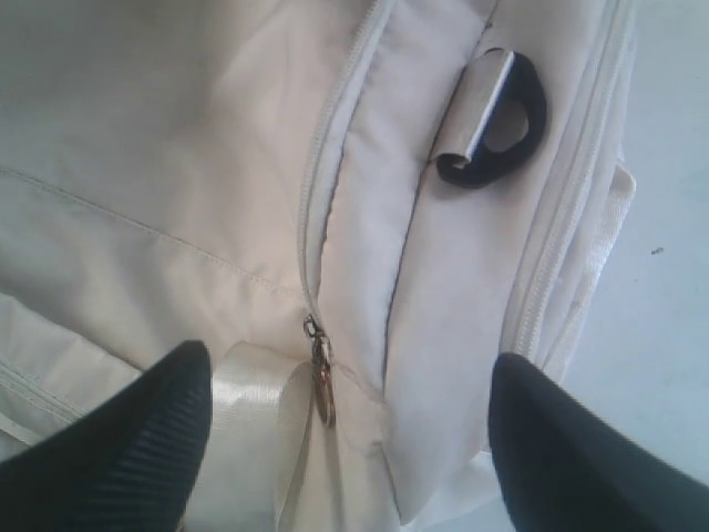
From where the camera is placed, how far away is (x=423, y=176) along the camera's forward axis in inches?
6.84

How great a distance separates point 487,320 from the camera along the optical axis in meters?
0.157

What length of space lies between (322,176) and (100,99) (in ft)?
0.750

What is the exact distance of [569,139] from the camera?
0.170m

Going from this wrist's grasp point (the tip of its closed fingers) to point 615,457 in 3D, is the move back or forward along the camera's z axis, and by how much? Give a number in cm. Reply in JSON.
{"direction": "back", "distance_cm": 4.1}

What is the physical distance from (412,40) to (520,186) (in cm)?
6.0

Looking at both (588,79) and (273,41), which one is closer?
(588,79)

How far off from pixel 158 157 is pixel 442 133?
0.204 m

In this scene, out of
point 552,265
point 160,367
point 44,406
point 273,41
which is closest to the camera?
point 160,367

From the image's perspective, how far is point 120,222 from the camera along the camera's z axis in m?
0.308

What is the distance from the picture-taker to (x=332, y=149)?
169mm

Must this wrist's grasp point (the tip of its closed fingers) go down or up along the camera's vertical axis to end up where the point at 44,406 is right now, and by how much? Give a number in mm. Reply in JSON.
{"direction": "down", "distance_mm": 50}

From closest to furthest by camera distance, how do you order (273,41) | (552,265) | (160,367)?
(160,367) < (552,265) < (273,41)

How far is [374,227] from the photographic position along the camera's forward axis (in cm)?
16.5

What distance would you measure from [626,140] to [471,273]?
0.236 metres

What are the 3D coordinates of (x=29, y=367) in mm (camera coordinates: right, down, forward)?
(-166, 63, 283)

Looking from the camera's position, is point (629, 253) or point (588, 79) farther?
point (629, 253)

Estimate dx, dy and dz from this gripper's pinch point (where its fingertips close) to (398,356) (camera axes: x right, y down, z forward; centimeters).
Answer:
(1.4, 0.1, 4.0)

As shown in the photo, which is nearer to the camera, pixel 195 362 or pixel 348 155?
pixel 195 362

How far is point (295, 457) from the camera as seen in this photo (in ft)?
0.849

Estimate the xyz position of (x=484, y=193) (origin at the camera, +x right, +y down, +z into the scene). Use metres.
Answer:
(0.040, -0.015, 0.167)

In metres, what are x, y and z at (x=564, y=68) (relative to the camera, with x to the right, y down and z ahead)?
(0.067, -0.056, 0.175)

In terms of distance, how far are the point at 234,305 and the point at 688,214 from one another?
0.882 feet

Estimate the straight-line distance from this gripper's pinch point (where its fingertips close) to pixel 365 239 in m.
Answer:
0.055

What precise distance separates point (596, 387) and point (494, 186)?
7.38 inches

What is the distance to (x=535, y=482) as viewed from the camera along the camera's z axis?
0.092 meters

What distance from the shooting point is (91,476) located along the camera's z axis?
68 mm
